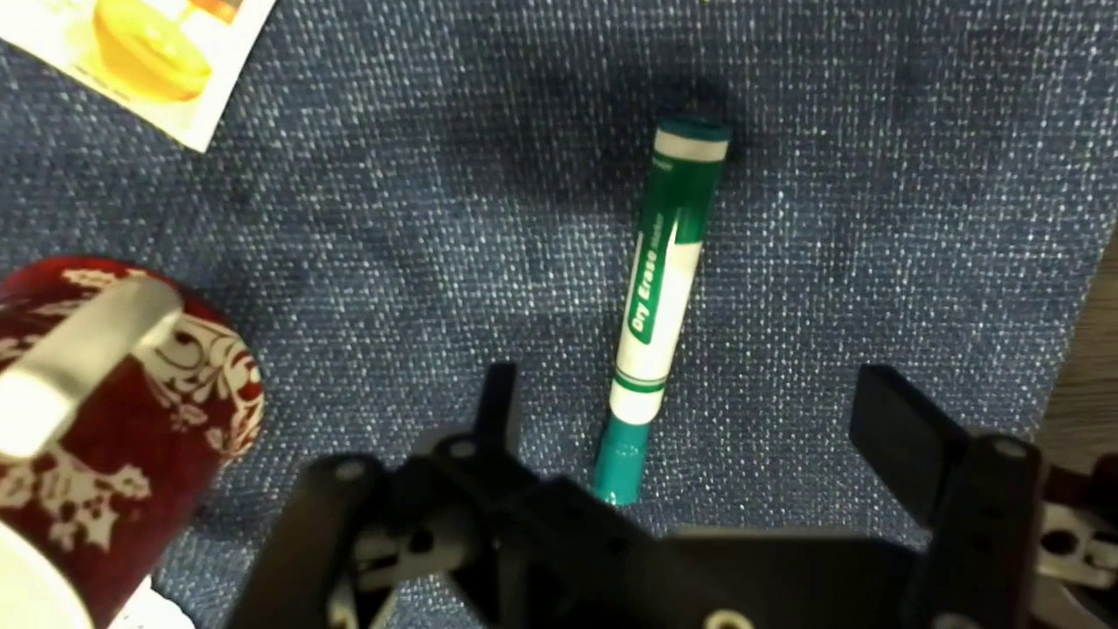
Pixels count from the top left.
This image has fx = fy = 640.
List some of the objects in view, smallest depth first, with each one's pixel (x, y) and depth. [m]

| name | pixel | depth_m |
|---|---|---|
| red white mug | [123, 395] | 0.163 |
| white object | [61, 35] | 0.166 |
| green dry erase marker | [687, 159] | 0.168 |
| yellow white packet | [175, 65] | 0.169 |

